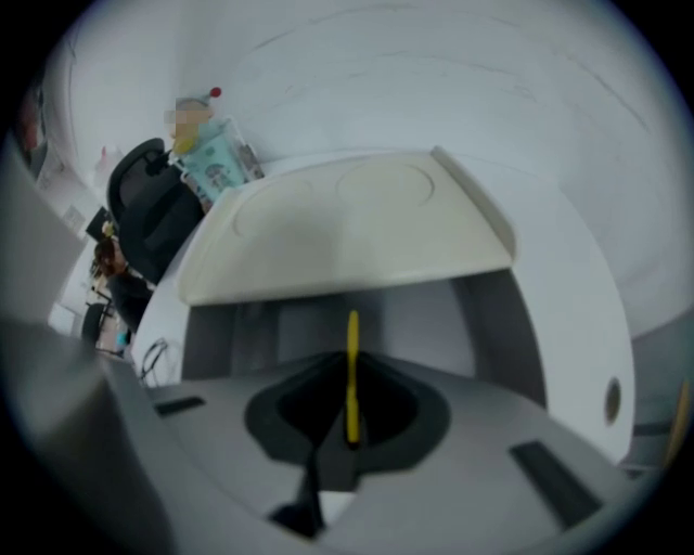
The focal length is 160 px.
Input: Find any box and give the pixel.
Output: <493, 324>
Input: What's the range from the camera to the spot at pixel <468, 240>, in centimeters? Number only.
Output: 8.4
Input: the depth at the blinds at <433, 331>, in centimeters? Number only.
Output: Can't see any blinds
